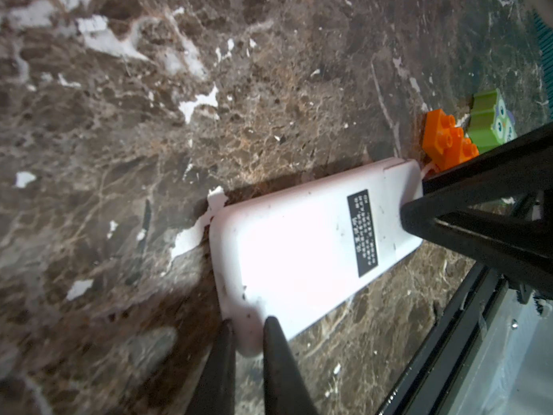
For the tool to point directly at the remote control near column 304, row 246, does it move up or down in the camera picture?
up
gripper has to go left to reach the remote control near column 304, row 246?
Nope
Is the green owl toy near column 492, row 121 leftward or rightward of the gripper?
right
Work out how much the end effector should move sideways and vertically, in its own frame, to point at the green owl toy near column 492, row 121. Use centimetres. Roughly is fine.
right: 22 / up: 2
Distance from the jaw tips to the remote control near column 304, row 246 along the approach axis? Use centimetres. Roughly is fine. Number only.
2
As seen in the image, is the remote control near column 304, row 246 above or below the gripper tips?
Above
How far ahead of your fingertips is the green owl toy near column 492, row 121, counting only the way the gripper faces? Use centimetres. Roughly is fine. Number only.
17
